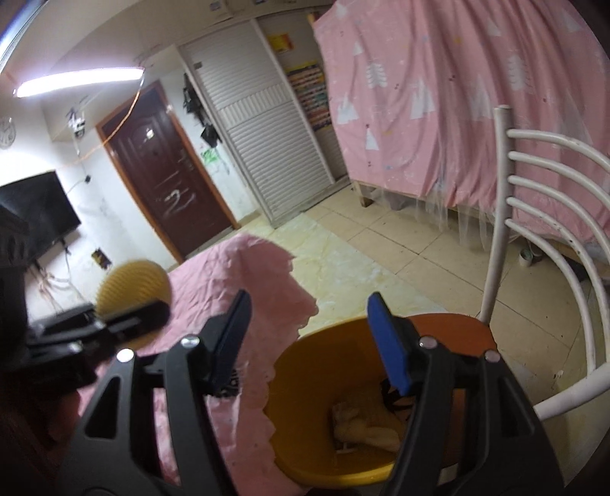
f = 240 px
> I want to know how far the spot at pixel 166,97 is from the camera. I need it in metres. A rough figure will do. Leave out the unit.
1.8
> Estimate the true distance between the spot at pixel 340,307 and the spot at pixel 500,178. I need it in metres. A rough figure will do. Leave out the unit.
1.0
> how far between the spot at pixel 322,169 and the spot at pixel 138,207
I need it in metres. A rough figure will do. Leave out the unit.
2.1
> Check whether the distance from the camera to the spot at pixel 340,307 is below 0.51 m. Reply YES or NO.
NO
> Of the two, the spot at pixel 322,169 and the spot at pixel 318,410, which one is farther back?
spot at pixel 322,169
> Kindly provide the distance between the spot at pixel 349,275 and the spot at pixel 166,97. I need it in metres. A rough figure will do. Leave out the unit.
2.5
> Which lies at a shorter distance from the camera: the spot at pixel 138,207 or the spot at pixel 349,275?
spot at pixel 349,275
